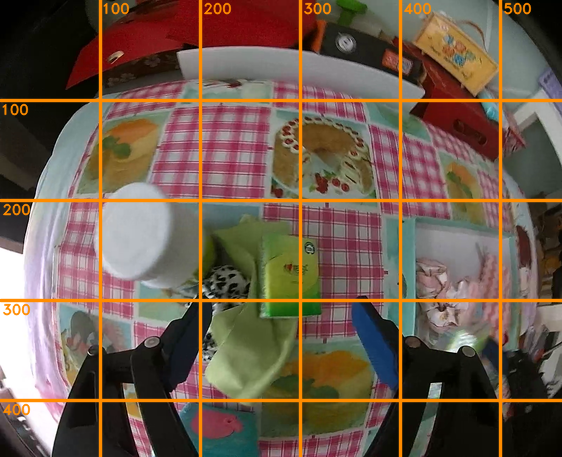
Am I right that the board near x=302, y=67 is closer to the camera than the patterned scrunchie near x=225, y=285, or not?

nope

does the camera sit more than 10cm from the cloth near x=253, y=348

yep

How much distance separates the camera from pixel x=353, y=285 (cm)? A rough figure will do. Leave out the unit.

19

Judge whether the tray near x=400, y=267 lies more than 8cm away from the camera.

yep

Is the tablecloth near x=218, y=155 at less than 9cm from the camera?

nope

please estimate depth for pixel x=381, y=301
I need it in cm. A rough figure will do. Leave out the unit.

19

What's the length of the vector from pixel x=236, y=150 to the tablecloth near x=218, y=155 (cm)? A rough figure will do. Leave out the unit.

2

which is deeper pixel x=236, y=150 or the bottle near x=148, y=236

pixel x=236, y=150

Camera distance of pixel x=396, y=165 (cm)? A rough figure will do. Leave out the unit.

23

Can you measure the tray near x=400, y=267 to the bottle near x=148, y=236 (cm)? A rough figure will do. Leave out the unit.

22

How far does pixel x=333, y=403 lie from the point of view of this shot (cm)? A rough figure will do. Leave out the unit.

17

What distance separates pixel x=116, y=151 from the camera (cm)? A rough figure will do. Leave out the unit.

19

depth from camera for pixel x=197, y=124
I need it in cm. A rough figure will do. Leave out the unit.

21

